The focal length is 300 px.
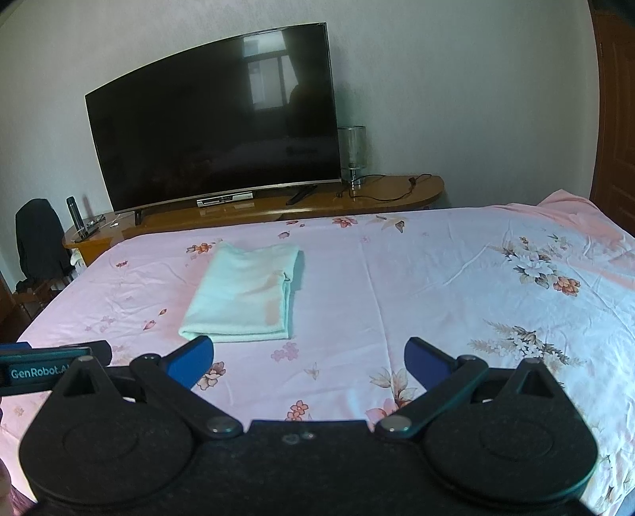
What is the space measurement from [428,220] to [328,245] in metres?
0.311

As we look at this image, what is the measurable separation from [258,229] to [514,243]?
2.318ft

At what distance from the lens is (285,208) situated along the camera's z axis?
1188 millimetres

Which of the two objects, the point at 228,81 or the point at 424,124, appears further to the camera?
the point at 424,124

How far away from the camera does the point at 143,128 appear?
1.111m

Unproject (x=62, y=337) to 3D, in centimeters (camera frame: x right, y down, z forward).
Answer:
(-55.6, 15.0, 47.4)

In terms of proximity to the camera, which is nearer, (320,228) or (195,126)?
(320,228)

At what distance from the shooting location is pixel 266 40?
910 mm

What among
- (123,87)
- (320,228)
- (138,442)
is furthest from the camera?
(123,87)

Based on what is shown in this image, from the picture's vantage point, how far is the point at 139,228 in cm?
125.7

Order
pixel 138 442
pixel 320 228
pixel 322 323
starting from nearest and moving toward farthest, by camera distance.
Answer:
pixel 138 442, pixel 322 323, pixel 320 228

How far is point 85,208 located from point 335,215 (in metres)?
1.796

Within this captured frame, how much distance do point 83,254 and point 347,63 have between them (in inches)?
67.94

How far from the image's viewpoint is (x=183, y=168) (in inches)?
48.20

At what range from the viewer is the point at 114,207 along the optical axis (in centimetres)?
133.0

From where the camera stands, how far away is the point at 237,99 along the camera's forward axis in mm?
1057

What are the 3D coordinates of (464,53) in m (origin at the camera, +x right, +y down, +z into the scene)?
(0.787, -1.114, 1.059)

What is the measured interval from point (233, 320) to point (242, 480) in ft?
1.493

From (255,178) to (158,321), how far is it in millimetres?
883

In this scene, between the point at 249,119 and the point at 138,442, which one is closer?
the point at 138,442

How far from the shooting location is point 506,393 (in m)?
0.061

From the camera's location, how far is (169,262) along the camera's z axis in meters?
0.718

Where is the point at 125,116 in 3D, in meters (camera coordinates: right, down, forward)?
(-0.887, -0.738, 1.068)
